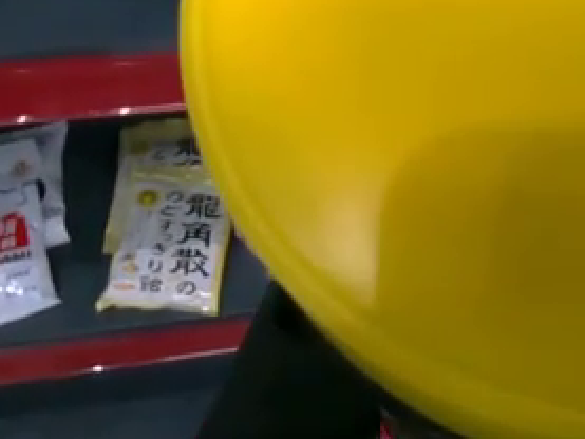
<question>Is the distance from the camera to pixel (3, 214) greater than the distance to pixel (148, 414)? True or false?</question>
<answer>False.</answer>
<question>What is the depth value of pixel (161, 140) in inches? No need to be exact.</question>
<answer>In this image, the depth of pixel (161, 140) is roughly 37 inches.</answer>
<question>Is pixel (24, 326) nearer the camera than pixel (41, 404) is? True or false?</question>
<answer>True.</answer>
